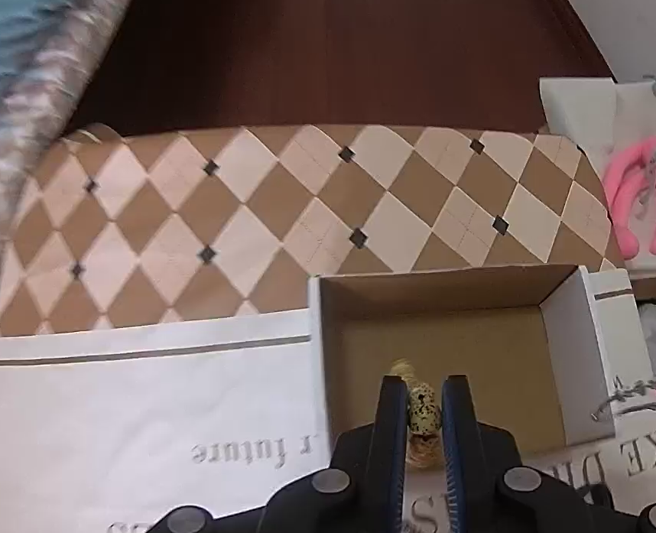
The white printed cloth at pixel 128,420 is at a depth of 12.2 inches.
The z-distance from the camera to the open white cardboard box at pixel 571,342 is 11.5 inches.
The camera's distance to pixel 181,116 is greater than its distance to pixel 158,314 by 26.5 inches.
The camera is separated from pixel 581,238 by 14.5 inches.
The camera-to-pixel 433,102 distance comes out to 41.0 inches.
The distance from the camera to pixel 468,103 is 41.2 inches.
